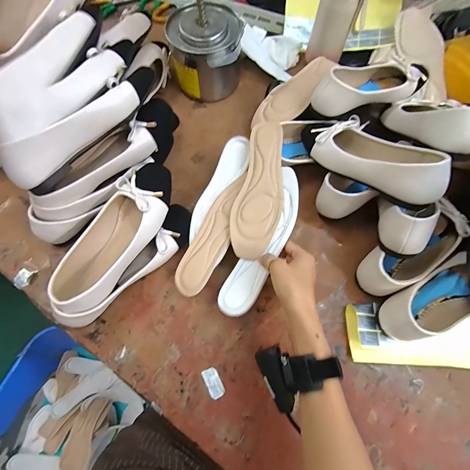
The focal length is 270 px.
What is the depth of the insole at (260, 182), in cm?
41.5
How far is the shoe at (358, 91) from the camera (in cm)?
47.3
